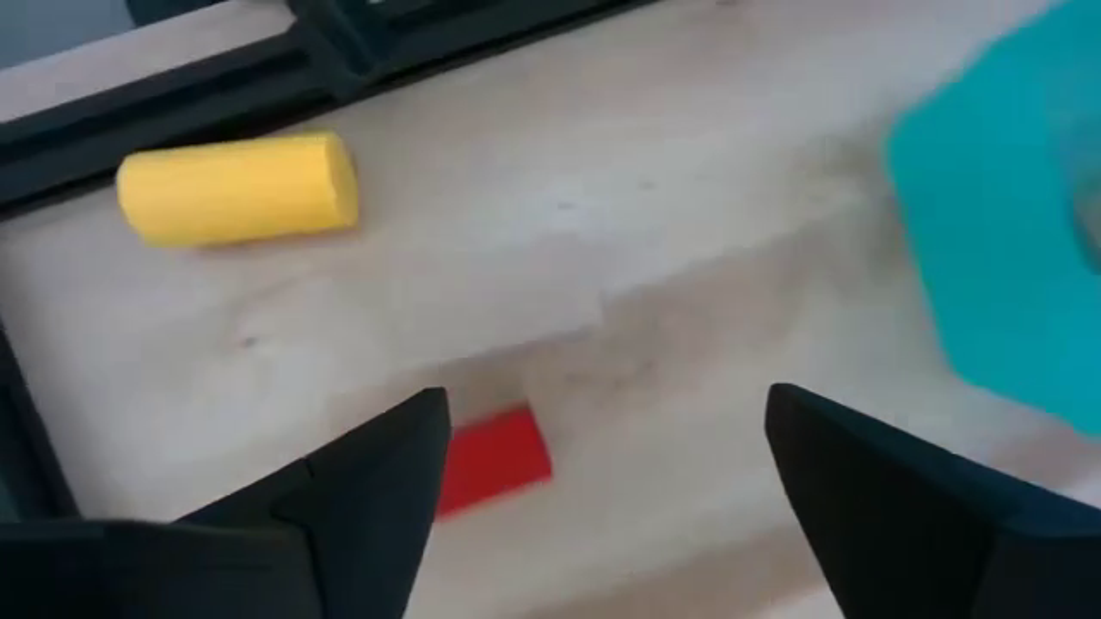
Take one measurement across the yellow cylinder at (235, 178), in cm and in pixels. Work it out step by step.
Physical span ≈ 3.0 cm
Endpoints: (231, 142), (243, 241)
Span in pixels = sqrt((243 - 231)^2 + (241 - 142)^2) = 100 px
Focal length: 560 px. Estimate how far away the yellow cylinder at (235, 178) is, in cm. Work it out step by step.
Distance = focal length * physical span / span in pixels = 560 * 3.0 / 100 = 16.8 cm
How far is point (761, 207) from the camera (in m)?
0.206
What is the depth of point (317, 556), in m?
0.061
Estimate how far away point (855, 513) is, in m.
0.079
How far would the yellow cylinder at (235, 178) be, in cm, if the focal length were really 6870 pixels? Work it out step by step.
Distance = focal length * physical span / span in pixels = 6870 * 3.0 / 100 = 206.1 cm
